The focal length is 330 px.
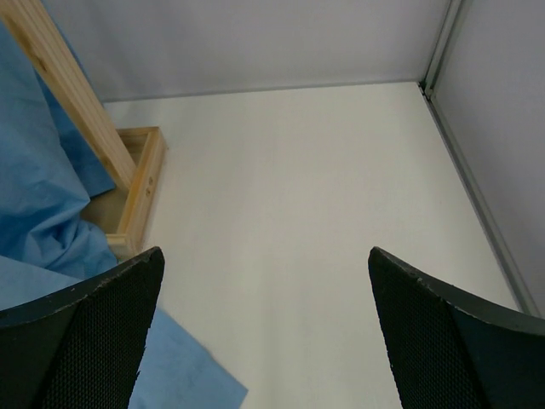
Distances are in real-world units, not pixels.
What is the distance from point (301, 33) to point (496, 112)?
0.374 metres

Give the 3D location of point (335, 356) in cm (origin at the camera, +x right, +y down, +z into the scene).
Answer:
(7.4, 17.6, 39.3)

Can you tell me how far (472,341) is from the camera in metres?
0.073

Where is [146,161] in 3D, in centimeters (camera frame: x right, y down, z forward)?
(-20.4, -7.4, 53.6)

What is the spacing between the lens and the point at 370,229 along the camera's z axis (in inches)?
19.36

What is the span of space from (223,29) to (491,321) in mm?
686

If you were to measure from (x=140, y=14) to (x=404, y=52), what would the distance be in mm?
521

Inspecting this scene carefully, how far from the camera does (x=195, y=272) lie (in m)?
0.471

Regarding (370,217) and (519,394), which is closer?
(519,394)

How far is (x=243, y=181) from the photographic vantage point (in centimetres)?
56.2

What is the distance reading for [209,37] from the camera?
2.127ft

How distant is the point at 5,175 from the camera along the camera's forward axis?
1.189ft

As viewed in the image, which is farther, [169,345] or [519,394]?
[169,345]

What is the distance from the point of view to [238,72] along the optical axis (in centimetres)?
70.8

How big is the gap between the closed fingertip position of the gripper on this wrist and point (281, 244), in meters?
0.340

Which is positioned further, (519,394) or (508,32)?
(508,32)

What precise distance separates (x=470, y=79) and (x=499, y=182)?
0.633ft

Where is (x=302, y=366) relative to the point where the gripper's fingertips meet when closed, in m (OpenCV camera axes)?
(0.039, 0.166, 0.240)

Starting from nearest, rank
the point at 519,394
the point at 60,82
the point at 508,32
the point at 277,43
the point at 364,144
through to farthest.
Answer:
the point at 519,394, the point at 60,82, the point at 508,32, the point at 364,144, the point at 277,43

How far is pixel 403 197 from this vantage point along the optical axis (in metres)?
0.522

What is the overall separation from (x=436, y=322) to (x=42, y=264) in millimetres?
438

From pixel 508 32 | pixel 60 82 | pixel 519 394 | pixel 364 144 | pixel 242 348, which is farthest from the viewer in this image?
pixel 364 144

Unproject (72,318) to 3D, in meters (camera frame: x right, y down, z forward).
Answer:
(-0.048, 0.027, 0.080)

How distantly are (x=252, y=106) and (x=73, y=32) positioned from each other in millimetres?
370

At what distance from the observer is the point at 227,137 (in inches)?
24.81

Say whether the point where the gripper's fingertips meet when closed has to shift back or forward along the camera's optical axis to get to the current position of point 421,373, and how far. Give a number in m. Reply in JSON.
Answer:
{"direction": "back", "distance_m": 0.052}

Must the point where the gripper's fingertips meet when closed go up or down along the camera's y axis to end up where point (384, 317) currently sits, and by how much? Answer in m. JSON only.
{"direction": "down", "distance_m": 0.022}
